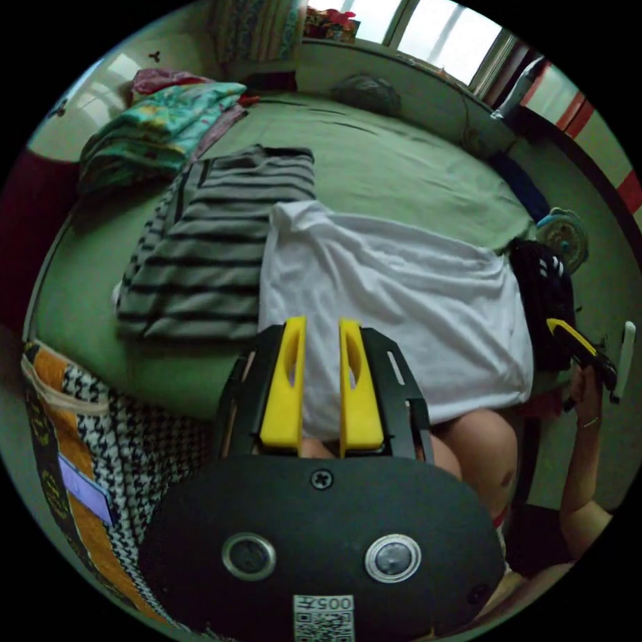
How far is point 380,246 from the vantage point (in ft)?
1.06

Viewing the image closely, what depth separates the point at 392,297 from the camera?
31.0 cm

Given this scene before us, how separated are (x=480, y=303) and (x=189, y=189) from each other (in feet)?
2.06

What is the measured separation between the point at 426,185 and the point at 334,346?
0.57m

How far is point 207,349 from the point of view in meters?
0.24

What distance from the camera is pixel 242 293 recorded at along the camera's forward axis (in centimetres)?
24.8

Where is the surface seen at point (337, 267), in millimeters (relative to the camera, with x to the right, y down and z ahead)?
(24, -79, 283)

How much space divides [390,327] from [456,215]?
0.44 meters

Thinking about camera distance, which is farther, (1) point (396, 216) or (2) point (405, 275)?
(1) point (396, 216)

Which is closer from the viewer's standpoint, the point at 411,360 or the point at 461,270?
the point at 411,360

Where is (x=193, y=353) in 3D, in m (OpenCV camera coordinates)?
(-0.176, 0.043, 0.235)

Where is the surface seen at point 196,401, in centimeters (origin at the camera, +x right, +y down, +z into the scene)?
(-18.2, 11.4, 23.8)

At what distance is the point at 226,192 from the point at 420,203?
0.44 metres

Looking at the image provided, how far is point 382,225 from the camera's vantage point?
0.32 metres

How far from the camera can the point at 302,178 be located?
30.9 centimetres

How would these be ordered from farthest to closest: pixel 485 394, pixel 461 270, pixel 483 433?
pixel 461 270 > pixel 485 394 > pixel 483 433

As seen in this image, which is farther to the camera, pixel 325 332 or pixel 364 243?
pixel 364 243

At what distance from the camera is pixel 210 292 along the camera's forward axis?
23.7cm

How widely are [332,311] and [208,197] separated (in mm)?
272

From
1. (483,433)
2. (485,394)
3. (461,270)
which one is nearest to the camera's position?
(483,433)

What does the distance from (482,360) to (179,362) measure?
0.52 m

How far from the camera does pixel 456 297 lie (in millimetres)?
337

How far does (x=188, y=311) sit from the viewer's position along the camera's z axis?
0.22m
